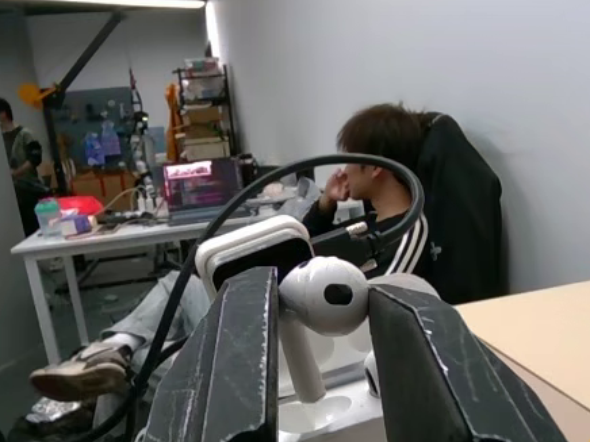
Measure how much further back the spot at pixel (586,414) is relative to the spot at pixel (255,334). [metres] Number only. 0.412
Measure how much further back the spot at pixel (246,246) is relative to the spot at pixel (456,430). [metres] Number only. 0.138
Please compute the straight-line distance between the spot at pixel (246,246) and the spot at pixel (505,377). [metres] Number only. 0.140
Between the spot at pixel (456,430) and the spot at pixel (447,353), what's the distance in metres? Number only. 0.011
